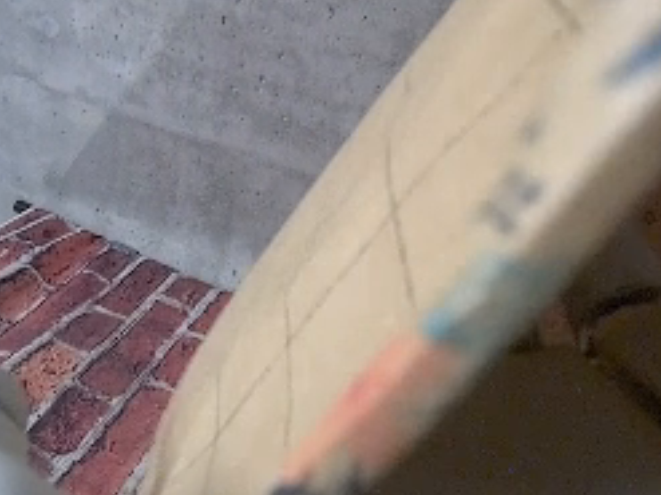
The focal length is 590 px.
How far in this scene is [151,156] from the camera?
37.47 inches

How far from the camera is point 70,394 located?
2.240 ft

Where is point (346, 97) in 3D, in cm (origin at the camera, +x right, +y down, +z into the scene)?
(2.1, -19.2, 83.3)

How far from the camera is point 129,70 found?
2.971 feet

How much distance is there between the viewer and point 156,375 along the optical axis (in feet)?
2.413

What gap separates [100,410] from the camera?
2.202ft

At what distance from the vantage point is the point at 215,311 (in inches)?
33.98

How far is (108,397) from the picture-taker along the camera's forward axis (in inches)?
27.19

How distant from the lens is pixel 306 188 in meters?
0.901

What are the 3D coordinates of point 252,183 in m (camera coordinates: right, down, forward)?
(-0.122, -0.092, 0.921)

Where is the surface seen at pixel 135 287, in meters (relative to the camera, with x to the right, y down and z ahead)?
(-0.293, 0.055, 0.878)

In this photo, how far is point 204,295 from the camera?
0.893 metres

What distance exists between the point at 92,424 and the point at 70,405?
37mm
